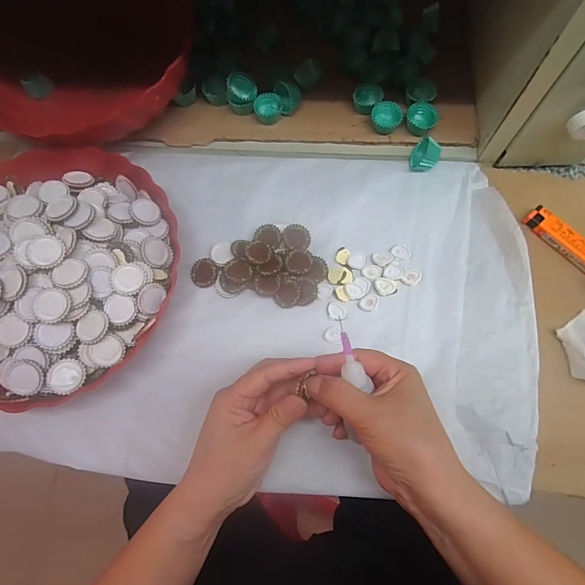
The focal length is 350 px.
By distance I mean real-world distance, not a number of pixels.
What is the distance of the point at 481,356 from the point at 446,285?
0.229ft

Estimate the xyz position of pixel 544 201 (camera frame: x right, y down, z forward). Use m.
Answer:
(0.260, -0.094, 0.366)

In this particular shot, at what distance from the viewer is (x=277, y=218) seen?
0.367 m

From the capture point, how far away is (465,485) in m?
0.223

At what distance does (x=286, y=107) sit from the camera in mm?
389

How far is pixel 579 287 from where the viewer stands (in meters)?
0.334

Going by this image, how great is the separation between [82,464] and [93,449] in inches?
0.62

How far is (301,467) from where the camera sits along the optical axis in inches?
11.92

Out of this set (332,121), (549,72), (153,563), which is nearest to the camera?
(153,563)

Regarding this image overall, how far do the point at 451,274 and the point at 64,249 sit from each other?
343 millimetres

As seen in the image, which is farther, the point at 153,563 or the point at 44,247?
the point at 44,247

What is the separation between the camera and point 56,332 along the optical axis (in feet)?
0.943

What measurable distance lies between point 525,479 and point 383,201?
0.894 feet

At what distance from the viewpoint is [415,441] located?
0.717 ft

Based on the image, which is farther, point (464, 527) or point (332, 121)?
point (332, 121)

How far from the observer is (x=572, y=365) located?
1.004 ft

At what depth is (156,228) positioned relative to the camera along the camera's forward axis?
343 millimetres

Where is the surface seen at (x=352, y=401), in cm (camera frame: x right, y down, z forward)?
(4.0, 7.2, 23.5)

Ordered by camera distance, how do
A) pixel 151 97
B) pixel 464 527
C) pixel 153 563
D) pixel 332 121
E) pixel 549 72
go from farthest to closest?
pixel 332 121 → pixel 151 97 → pixel 549 72 → pixel 153 563 → pixel 464 527

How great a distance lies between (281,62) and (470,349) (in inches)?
14.77

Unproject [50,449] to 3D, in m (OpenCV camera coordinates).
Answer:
(-0.215, 0.139, 0.314)

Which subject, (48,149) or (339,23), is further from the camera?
(339,23)

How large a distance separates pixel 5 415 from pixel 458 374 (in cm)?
40.2
